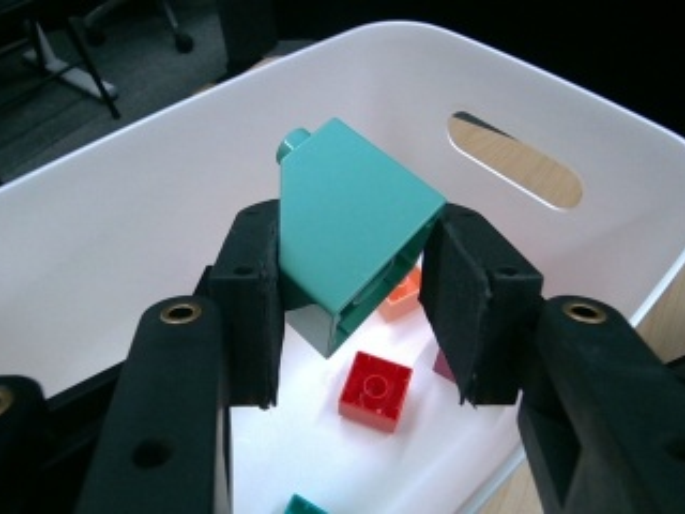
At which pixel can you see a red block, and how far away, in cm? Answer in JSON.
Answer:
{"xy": [373, 388], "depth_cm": 24.8}

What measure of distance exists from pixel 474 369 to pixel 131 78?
1.948m

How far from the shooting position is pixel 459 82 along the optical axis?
0.246 metres

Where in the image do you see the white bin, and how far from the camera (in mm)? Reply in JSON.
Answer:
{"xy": [88, 247], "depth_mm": 203}

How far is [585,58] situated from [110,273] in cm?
76.5

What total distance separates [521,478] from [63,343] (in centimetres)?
23.8

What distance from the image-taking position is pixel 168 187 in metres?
0.217

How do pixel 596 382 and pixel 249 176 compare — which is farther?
pixel 249 176

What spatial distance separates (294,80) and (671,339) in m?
0.277

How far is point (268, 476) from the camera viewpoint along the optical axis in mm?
238

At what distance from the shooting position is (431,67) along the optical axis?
0.828 feet

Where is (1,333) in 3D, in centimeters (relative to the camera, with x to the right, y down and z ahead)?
(-13.7, 3.0, 17.9)

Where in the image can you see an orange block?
(399, 294)

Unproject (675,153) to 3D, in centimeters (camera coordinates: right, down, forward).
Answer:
(13.1, -4.1, 18.6)

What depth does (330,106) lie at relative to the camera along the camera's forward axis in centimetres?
26.3

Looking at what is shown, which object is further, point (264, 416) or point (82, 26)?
point (82, 26)

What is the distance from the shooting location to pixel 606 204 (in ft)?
0.724

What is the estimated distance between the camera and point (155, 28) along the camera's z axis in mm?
1947

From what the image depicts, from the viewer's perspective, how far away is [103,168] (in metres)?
0.189

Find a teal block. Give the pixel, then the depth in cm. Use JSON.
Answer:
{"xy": [356, 230], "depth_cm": 10.0}

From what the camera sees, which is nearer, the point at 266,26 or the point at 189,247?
the point at 189,247
